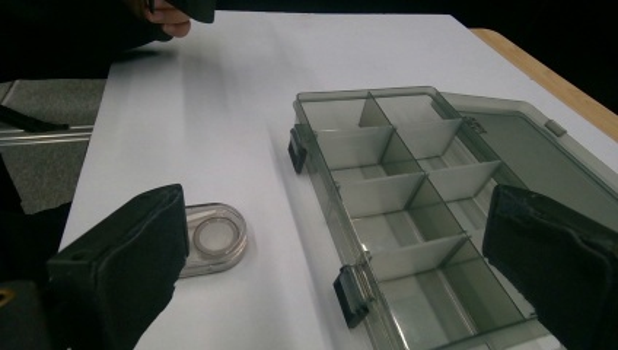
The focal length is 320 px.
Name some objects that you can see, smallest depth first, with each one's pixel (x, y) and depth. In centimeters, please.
1. clear plastic magnifier: [217, 241], 18.7 cm
2. clear plastic compartment box: [404, 180], 20.6 cm

